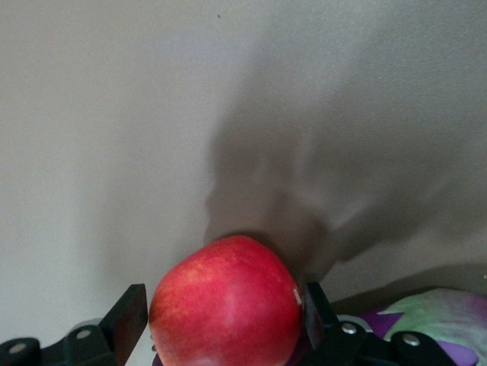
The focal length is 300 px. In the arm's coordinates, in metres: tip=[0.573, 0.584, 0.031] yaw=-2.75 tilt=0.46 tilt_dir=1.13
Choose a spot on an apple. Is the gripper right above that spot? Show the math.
Apple: pixel (226, 304)
Where the gripper would land: (240, 264)
Offset right in the picture ≈ 0.014 m (as if seen from straight overhead; perspective puts the point's pixel left of the landing spot)
Offset up in the picture ≈ 0.024 m (as if seen from straight overhead; perspective puts the point's pixel below the landing spot)
Picture right, in the arm's axes = (cos(yaw), sin(yaw)) = (cos(-2.75), sin(-2.75)) = (-0.924, -0.382)
Picture up, in the arm's axes = (-sin(yaw), cos(yaw)) = (0.382, -0.924)
Move = offset right × picture right + offset up × picture up = 0.014 × (-0.924, -0.382) + 0.024 × (0.382, -0.924) = (-0.004, -0.028) m
Target = tip + move = (0.573, 0.584) + (-0.004, -0.028) = (0.569, 0.556) m
Length of the move = √((-0.004)² + (-0.028)²) = 0.028 m
Lined up (within 0.02 m)? 0.028 ≥ 0.02, so no
